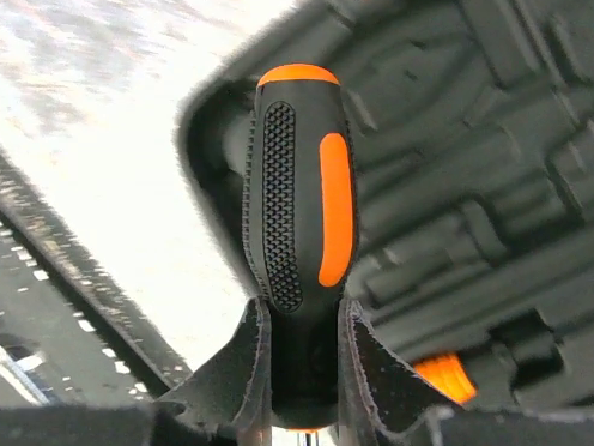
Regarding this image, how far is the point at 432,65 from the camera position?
0.729ft

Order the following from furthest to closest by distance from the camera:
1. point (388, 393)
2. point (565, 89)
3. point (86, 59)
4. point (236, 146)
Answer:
1. point (86, 59)
2. point (236, 146)
3. point (565, 89)
4. point (388, 393)

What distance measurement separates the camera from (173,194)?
0.286 meters

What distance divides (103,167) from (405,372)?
0.809 feet

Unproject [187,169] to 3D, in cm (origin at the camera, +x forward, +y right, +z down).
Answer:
(24.7, -5.1, -2.5)

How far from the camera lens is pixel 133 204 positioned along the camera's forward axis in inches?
11.55

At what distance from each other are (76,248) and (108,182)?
0.047 meters

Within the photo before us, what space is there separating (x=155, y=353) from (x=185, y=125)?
0.475 ft

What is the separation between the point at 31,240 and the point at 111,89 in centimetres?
10.8

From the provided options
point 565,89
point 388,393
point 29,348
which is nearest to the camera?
point 388,393

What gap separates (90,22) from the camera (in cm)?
27.9

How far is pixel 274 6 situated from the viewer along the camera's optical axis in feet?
0.835

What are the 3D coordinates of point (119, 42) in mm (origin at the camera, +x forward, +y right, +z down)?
(278, -93, -94)

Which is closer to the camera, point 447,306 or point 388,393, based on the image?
point 388,393

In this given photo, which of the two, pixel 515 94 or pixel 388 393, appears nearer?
pixel 388 393

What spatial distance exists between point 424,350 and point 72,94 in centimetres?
23.0

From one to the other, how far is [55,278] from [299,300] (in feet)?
0.783

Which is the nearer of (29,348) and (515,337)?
(515,337)

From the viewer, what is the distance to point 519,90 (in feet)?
0.734

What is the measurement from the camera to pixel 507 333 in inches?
9.19

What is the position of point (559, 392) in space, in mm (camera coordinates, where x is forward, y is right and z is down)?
(230, 122, 79)

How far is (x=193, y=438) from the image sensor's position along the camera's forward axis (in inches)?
1.65

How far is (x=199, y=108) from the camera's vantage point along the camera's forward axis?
24.1cm
